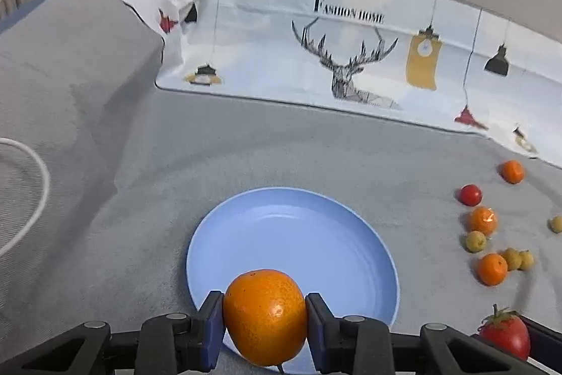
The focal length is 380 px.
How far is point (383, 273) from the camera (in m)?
0.353
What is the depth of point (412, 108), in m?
0.598
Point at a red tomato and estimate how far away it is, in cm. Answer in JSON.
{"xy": [505, 329], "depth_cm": 15.2}
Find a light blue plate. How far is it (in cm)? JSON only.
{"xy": [301, 234], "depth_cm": 38.2}
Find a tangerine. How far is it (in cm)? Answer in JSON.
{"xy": [262, 304], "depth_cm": 12.8}
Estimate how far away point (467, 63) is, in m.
0.610
